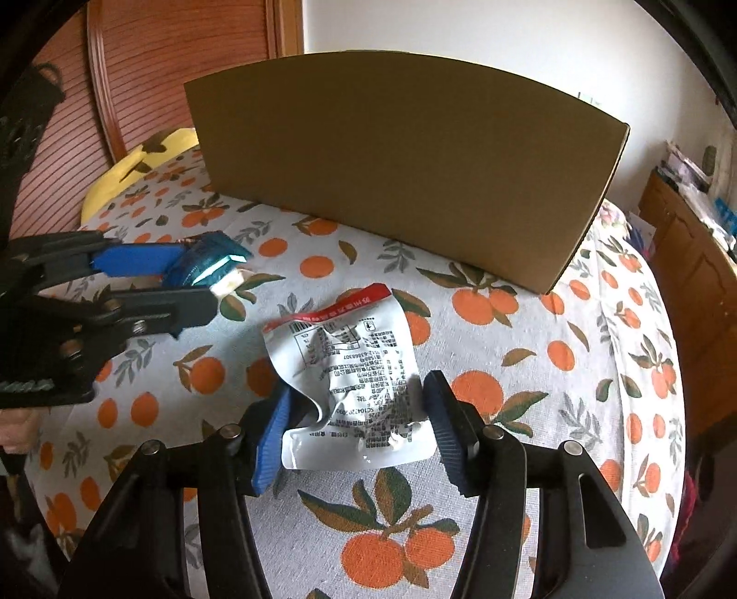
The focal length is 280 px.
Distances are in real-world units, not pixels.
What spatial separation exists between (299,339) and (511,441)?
8.9 centimetres

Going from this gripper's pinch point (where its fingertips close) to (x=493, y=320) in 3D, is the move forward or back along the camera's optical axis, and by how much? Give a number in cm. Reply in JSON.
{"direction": "forward", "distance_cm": 1.9}

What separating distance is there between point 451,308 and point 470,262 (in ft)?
0.128

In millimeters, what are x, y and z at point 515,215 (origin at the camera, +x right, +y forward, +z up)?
(83, 132, 48)

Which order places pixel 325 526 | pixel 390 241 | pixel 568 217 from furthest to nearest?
pixel 390 241 > pixel 568 217 > pixel 325 526

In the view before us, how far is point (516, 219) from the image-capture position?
0.436 ft

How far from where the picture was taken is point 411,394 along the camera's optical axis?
0.362 feet

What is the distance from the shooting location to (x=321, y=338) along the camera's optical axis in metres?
0.117

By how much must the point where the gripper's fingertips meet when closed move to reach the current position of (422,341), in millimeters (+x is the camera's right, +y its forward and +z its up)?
(30, 11, 18)

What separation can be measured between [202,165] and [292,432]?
1.190 feet

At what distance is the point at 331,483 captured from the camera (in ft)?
0.319

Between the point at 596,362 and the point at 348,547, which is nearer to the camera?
the point at 348,547

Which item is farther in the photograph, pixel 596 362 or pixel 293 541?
pixel 596 362

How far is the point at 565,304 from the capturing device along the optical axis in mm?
156

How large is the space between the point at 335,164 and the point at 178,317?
4.99 inches

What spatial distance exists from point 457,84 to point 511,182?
56mm

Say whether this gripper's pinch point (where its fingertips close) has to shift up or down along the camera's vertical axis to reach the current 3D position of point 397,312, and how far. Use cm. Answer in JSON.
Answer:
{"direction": "up", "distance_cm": 3.3}

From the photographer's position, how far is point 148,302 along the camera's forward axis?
0.085 m

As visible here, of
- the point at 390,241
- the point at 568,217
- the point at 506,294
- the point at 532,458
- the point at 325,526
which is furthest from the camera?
the point at 390,241

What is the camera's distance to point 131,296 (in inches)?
3.10

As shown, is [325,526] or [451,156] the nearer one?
[325,526]

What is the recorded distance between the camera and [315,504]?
0.091 metres

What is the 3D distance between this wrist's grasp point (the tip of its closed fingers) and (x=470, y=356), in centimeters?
5.5

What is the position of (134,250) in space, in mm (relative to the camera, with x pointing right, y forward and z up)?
(-123, 115, 29)

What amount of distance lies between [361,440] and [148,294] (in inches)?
3.86

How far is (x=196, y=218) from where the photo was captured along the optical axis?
21.5 centimetres

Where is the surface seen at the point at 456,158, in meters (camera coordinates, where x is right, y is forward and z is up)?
(0.048, 0.125, 0.075)
